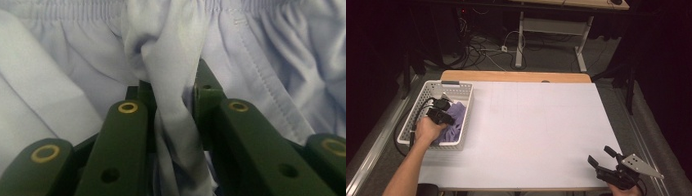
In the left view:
Q1. please estimate depth for the lavender cloth at pixel x=167, y=83
[millimeters]
A1. Around 82 mm.

Q2. Assess if pixel x=312, y=186 is at a larger distance from the camera than pixel x=170, y=23.
A2. No.

Q3. How far back from the lens is pixel x=63, y=33 (millimeters)?
A3. Around 109 mm.

Q4. How far away from the viewer does pixel x=299, y=89 sit (millimeters)?
A4. Around 123 mm.

Q5. Not the pixel distance, the real one: how far is pixel x=153, y=17 from pixel x=170, y=23 (millimeters)?
A5. Around 7 mm.

Q6. Compute the depth of pixel x=153, y=17 in camera coordinates. [millimeters]
A6. Around 86 mm.

